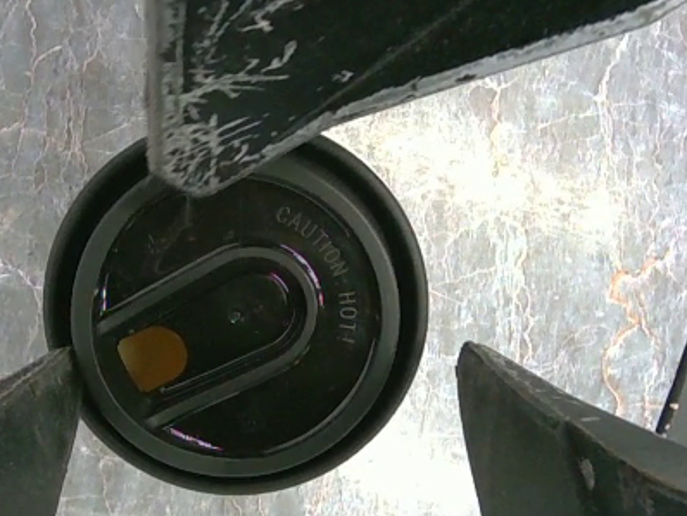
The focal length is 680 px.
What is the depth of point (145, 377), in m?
0.149
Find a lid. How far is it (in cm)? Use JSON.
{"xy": [240, 327], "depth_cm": 15.0}
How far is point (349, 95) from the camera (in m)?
0.099
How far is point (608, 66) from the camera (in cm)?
27.9
